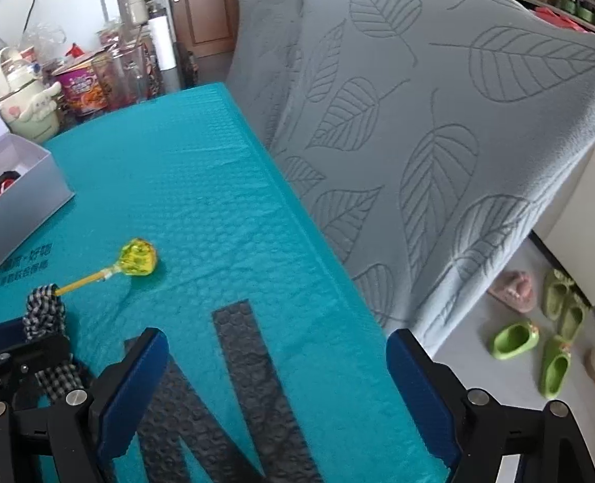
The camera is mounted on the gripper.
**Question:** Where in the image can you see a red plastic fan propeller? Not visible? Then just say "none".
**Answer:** none

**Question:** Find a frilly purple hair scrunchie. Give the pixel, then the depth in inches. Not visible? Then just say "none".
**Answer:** none

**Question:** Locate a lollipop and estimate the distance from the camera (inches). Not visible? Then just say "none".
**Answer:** (x=139, y=258), 7.6 in

